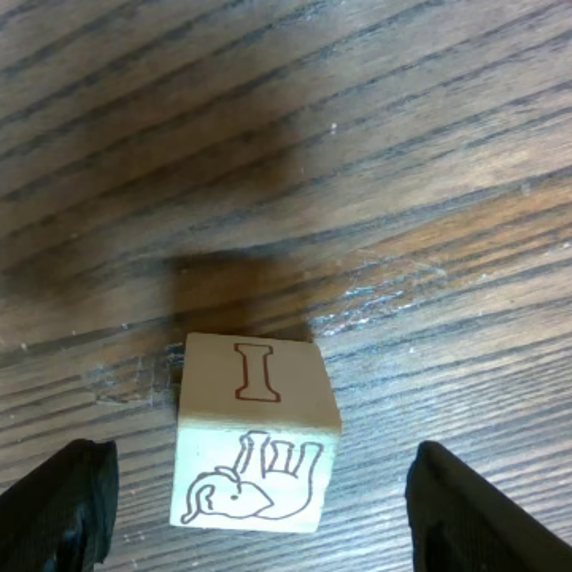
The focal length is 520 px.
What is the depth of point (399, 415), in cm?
13.2
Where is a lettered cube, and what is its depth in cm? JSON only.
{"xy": [251, 429], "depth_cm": 9.3}
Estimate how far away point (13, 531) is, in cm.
6.2
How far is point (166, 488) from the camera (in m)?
0.139
